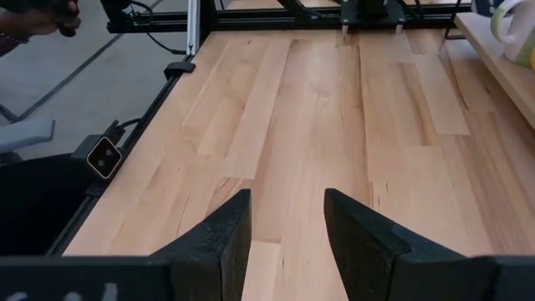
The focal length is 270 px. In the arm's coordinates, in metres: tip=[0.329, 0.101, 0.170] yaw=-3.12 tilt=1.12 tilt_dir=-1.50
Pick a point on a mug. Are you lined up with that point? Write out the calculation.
Mug: pixel (519, 40)
Spot straight below the gripper: below the image
Error right in the image ≈ 0.317 m
Error up in the image ≈ 0.289 m
Image right, in the arm's axes = (cos(yaw), sin(yaw)) = (cos(-3.12), sin(-3.12)) = (-1.000, -0.022)
Image up, in the arm's axes = (-sin(yaw), cos(yaw)) = (0.022, -1.000)
Move = error right × image right + error up × image up = 0.317 × (-1.000, -0.022) + 0.289 × (0.022, -1.000) = (-0.311, -0.296) m
Goal = tip + move = (0.329, 0.101) + (-0.311, -0.296) = (0.018, -0.195) m
Length of the move = √((-0.311)² + (-0.296)²) = 0.429 m
Lined up (within 0.02 m)? 0.429 ≥ 0.02, so no
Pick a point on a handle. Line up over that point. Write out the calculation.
Handle: pixel (498, 17)
Spot straight below the gripper: below the image
Error right in the image ≈ 0.284 m
Error up in the image ≈ 0.300 m
Image right, in the arm's axes = (cos(yaw), sin(yaw)) = (cos(-3.12), sin(-3.12)) = (-1.000, -0.022)
Image up, in the arm's axes = (-sin(yaw), cos(yaw)) = (0.022, -1.000)
Move = error right × image right + error up × image up = 0.284 × (-1.000, -0.022) + 0.300 × (0.022, -1.000) = (-0.277, -0.306) m
Goal = tip + move = (0.329, 0.101) + (-0.277, -0.306) = (0.052, -0.205) m
Length of the move = √((-0.277)² + (-0.306)²) = 0.413 m
Lined up before the move (within 0.02 m)? 0.413 ≥ 0.02, so no
